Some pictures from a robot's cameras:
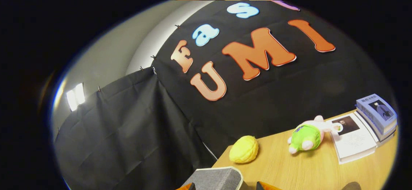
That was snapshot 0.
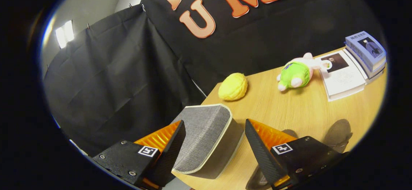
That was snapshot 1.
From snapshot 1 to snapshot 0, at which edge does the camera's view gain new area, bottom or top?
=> Top.
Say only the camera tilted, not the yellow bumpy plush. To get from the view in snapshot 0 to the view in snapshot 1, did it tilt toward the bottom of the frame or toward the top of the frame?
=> Toward the bottom of the frame.
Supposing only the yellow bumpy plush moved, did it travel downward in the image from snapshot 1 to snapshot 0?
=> Yes.
